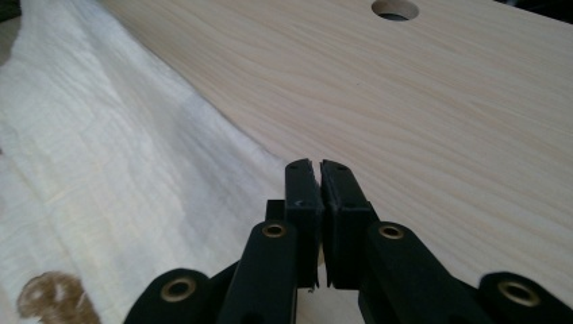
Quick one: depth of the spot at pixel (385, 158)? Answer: 19.7cm
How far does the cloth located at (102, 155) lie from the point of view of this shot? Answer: 20.2cm
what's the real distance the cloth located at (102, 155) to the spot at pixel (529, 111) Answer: 31.2cm
